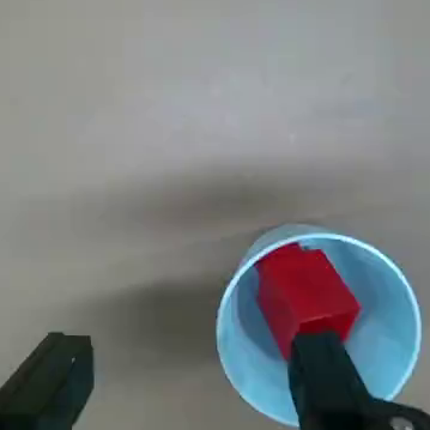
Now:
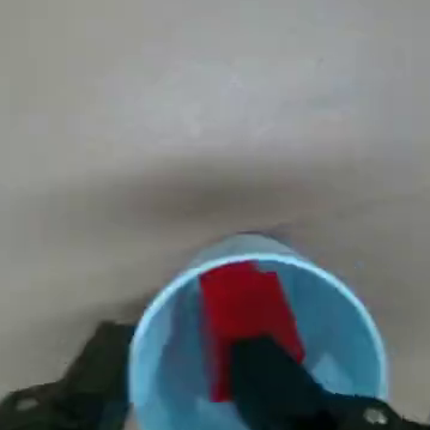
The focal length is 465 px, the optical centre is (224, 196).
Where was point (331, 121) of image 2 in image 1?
[354, 129]
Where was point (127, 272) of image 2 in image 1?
[173, 250]
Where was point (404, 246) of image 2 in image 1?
[411, 239]
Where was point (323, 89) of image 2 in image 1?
[349, 101]
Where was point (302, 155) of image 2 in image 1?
[328, 156]
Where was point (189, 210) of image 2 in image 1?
[229, 199]
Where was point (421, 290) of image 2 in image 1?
[424, 278]
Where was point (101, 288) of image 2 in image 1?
[149, 263]
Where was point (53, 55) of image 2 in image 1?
[120, 62]
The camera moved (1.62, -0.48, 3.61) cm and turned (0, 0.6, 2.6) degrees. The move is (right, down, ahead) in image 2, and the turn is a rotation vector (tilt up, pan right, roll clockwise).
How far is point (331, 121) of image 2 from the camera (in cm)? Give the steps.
Same point in image 1: (354, 129)
Lens distortion: small
Without the rotation = (354, 129) rotated by (0, -0.6, -2.6) degrees = (346, 123)
Parallax in x = 346 - 331 = 15 px
Pixels from centre = 346 - 224 = 122 px
Depth = (focal length × move right - pixels from centre × move ahead) / parallax = (465 × 1.62 - 122 × 3.61) / 15 = (753.3 - 440.42) / 15 = 312.88 / 15 = 20.9 cm
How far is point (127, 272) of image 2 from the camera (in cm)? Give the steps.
Same point in image 1: (173, 250)
Lens distortion: small
Without the rotation = (173, 250) rotated by (0, -0.6, -2.6) degrees = (171, 252)
Parallax in x = 171 - 127 = 44 px
Pixels from centre = 171 - 224 = -53 px
Depth = (focal length × move right - pixels from centre × move ahead) / parallax = (465 × 1.62 - (-53) × 3.61) / 44 = (753.3 - (-191.33)) / 44 = 944.63 / 44 = 21.5 cm
